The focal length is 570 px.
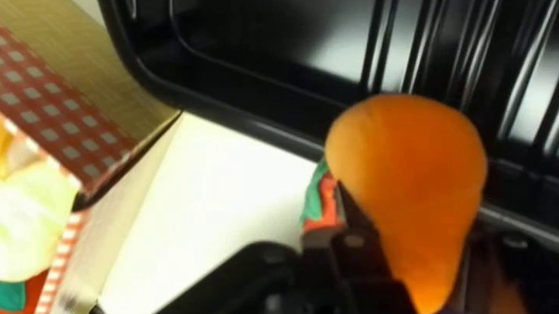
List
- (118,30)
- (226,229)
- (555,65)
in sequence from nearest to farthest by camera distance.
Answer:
(555,65) → (118,30) → (226,229)

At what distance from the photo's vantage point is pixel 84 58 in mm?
263

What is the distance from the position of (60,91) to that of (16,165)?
47mm

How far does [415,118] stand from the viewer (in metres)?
0.15

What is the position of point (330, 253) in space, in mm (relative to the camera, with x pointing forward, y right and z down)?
(128, 12, 22)

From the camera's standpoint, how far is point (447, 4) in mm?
202

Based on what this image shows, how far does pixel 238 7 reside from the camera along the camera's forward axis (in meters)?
0.25

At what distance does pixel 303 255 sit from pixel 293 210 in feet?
0.54

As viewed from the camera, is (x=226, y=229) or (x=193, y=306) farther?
(x=226, y=229)

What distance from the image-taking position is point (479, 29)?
0.20m

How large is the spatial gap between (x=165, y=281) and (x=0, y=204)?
14.3 cm

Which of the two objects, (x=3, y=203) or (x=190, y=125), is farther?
(x=190, y=125)

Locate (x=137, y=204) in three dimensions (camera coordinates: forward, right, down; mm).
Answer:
(334, -83, 28)

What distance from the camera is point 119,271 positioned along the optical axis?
0.40 metres

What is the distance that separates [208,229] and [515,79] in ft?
0.64

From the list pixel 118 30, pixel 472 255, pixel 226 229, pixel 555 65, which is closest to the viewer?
pixel 472 255

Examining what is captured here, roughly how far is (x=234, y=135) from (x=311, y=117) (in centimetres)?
6.2

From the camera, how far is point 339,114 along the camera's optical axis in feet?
0.79

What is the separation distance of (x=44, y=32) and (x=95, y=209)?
0.315 feet

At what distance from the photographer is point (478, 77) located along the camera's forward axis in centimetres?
20.9

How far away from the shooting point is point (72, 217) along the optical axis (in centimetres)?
20.4

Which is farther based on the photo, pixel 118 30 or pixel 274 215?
pixel 274 215

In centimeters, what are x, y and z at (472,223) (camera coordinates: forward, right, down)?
(14.3, 4.9, 1.7)
